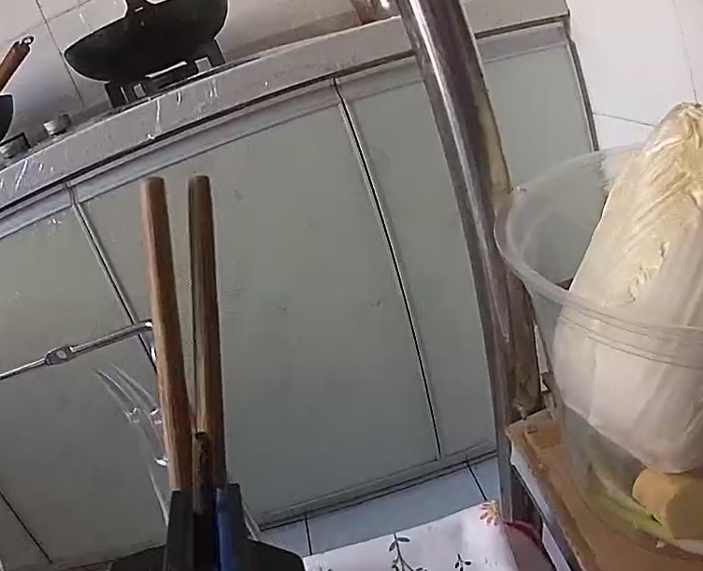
Q: From the spot at x=652, y=157, how far is the spot at x=454, y=452 (centimeters)? Digits only.
A: 81.7
Q: From the spot at x=79, y=86, how far is the spot at x=40, y=336 (centimeters)? Digits only.
A: 68.5
Q: From the spot at x=482, y=307, how far is the spot at x=271, y=455 (centimeters)? Digits only.
A: 65.5
Q: the spot at x=454, y=452 or the spot at x=482, y=307 nearer to camera
A: spot at x=482, y=307
